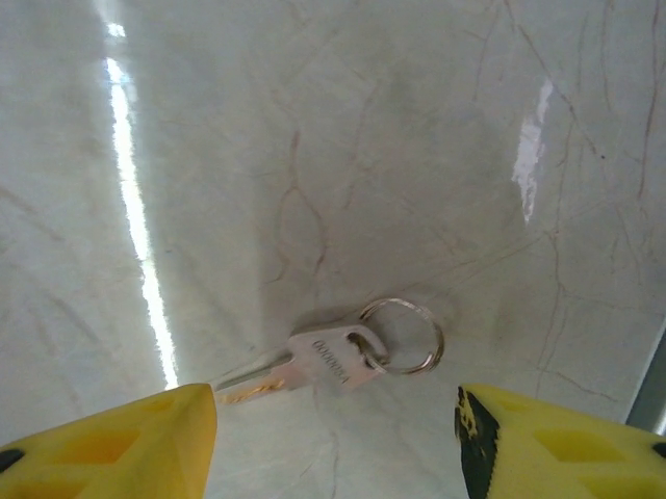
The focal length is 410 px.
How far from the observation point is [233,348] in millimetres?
110

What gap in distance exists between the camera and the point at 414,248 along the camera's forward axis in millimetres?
93

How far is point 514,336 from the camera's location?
3.92 inches

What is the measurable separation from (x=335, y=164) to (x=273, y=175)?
0.01 meters

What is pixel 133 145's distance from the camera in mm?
89

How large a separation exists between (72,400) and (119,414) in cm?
6.7

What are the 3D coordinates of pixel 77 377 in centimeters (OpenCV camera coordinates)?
(-7.5, 3.8, 12.2)

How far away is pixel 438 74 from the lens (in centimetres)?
7.7

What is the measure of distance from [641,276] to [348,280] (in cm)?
6.5

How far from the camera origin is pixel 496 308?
9.7cm

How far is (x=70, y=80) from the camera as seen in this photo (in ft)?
0.28

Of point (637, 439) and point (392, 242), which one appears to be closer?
point (637, 439)

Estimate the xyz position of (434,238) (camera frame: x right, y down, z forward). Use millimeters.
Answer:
(24, -3, 91)

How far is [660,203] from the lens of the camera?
0.08 metres

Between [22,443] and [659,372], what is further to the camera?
[659,372]

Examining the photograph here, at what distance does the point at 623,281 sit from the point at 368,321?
0.06 m

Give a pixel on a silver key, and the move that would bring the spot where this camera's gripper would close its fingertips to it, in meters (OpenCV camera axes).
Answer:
(328, 359), offset (-0.001, -0.006, 0.015)

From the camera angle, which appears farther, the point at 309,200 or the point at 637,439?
the point at 309,200

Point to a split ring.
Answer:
(404, 335)
